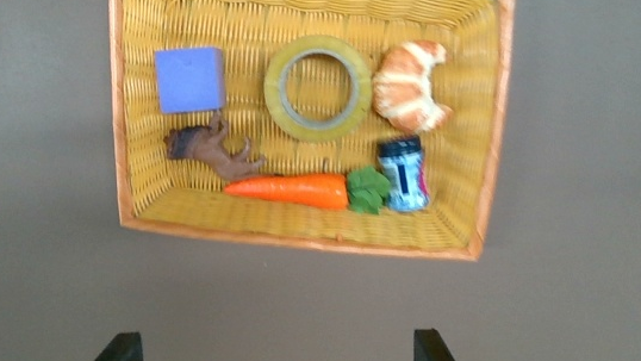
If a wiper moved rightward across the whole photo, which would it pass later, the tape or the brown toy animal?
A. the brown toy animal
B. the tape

B

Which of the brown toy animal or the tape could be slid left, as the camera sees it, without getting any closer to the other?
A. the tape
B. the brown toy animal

B

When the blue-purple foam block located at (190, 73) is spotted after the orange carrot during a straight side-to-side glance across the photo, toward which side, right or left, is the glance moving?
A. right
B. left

B

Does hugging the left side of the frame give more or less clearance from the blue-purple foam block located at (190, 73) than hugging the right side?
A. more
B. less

B

